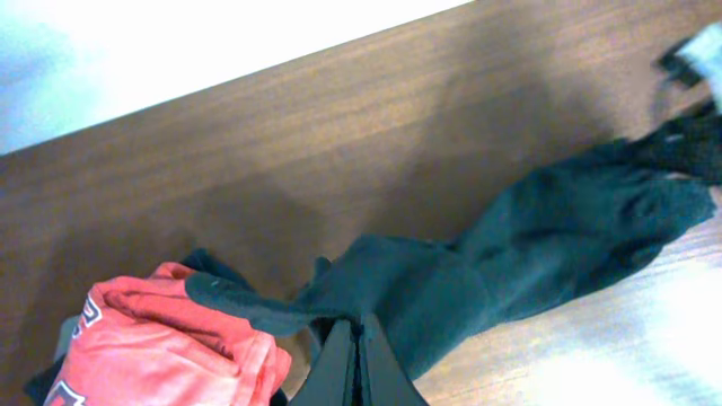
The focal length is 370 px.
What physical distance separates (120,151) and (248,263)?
255 millimetres

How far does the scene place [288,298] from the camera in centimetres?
45.9

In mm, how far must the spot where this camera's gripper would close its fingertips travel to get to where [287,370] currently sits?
355

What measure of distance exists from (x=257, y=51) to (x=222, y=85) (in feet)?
0.259

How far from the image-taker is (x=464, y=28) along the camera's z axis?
50.8cm

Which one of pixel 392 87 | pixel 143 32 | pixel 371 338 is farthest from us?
pixel 392 87

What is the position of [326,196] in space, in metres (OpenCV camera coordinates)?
(-0.047, -0.009, 0.480)

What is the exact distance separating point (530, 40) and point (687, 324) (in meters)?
0.397

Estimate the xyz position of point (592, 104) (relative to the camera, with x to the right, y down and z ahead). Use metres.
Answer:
(0.300, -0.130, 0.473)

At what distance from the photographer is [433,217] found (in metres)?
0.463

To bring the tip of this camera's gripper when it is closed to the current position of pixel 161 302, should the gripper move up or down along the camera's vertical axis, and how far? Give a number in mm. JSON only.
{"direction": "down", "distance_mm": 59}

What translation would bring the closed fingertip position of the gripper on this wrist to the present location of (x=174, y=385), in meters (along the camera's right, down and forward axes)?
(-0.161, 0.122, 0.217)

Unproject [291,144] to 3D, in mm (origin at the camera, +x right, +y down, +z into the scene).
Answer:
(-96, -80, 498)

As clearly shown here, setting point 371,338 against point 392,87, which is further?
point 392,87

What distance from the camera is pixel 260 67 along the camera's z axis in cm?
51.9

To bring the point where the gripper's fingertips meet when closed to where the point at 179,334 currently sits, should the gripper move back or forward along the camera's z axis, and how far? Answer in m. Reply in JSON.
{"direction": "forward", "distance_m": 0.224}

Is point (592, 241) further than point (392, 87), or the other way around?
point (392, 87)

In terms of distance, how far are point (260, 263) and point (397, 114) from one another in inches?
10.50

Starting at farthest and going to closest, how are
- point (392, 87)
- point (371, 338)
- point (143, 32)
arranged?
point (392, 87) → point (143, 32) → point (371, 338)

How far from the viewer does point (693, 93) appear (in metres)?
0.464

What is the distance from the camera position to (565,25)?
19.56 inches

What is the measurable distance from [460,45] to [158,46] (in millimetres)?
386

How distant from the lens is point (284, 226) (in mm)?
477

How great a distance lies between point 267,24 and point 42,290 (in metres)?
0.464

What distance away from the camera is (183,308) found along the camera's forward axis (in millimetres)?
345

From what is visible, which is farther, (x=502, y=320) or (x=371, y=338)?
(x=502, y=320)

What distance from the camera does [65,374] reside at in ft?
0.986
